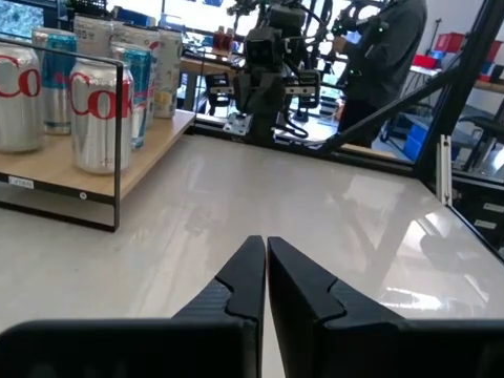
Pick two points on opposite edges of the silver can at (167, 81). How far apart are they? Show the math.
Physical size ≈ 15.1 cm
Edge pixels: (165, 118), (171, 31)
Size in the image = √((171 − 165)² + (118 − 31)²) = 87 px
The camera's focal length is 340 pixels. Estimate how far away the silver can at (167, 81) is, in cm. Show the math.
Distance from the camera = focal length × physical size / size in the image = 340 × 15.1 / 87 = 59.0 cm
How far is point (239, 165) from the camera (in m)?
0.638
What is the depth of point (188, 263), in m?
0.364
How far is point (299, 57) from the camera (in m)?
0.592
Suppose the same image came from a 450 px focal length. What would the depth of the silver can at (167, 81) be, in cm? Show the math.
Distance from the camera = focal length × physical size / size in the image = 450 × 15.1 / 87 = 78.1 cm
